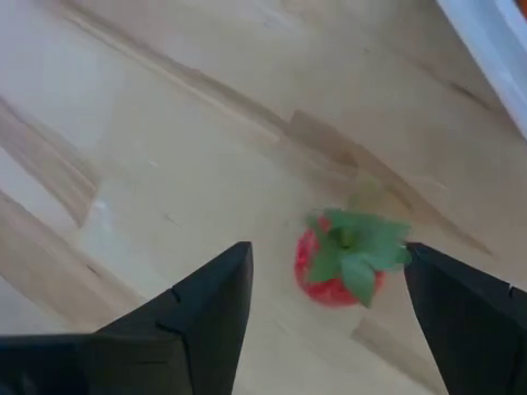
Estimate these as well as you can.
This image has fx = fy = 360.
Along the tool's pointing axis, how far past the tip is the strawberry seen at (342, 261), in centimetres?
1.6 cm

How far above or below the gripper's pointing line is the strawberry seen at (342, 261) in the wrist camera image, in centimetres?
down: 1.1 cm

